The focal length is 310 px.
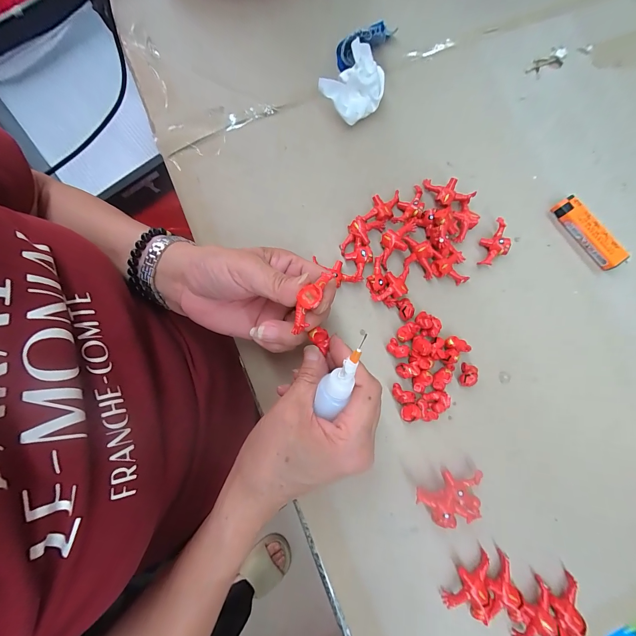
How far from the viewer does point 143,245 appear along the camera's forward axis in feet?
0.861

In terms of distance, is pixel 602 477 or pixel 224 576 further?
pixel 602 477

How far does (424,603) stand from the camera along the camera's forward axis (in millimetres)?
250

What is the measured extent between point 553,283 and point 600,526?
213 mm

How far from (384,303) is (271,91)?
26.0 cm

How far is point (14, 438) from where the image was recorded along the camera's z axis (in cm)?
15.7

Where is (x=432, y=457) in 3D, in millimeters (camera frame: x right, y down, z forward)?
(100, 123, 269)

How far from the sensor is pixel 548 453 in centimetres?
26.9

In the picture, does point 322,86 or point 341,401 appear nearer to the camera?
point 341,401

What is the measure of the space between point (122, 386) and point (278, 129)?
0.290 m

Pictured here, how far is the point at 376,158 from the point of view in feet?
1.035

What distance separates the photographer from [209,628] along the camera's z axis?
20.5cm

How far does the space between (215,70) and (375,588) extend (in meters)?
0.533

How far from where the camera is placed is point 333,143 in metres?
0.320

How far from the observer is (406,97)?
342mm

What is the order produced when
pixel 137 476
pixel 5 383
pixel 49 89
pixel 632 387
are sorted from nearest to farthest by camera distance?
pixel 5 383, pixel 137 476, pixel 632 387, pixel 49 89

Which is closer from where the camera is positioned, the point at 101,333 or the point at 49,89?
the point at 101,333

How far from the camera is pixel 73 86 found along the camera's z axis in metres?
0.615

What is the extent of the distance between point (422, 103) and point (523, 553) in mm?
446

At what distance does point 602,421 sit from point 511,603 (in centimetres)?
17.1

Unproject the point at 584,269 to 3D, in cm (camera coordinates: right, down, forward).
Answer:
(26.5, -4.8, 30.5)

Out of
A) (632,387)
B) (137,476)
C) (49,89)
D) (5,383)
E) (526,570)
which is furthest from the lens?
(49,89)

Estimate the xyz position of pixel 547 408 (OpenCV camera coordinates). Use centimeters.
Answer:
(20.8, 8.2, 27.6)
